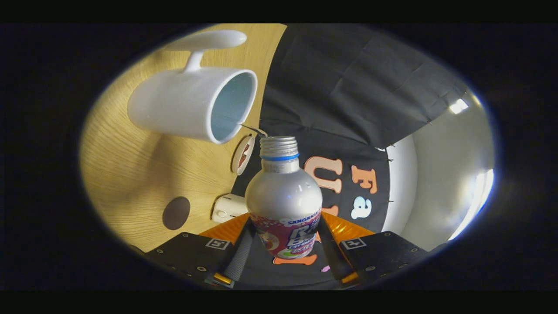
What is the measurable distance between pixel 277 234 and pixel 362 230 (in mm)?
70

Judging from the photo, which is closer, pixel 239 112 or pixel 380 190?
pixel 239 112

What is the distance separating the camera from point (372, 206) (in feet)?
3.095

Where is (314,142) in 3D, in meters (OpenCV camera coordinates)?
(0.233, -0.171, 1.016)

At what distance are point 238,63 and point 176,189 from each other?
284mm

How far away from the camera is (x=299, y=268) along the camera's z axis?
682 mm

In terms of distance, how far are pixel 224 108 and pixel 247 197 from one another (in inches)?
3.22

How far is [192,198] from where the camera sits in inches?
10.37

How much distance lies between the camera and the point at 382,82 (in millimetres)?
500

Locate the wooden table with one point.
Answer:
[126,174]

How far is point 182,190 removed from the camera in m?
0.213

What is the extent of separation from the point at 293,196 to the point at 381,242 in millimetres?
75

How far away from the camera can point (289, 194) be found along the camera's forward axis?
9.5 cm

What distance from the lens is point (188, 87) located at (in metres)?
0.048

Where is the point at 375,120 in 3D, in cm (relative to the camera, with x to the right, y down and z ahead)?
(63.8, -33.6, 79.0)

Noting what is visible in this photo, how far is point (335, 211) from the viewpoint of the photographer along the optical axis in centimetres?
88.5

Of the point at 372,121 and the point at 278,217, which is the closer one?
the point at 278,217

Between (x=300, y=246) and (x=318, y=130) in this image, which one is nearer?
(x=300, y=246)
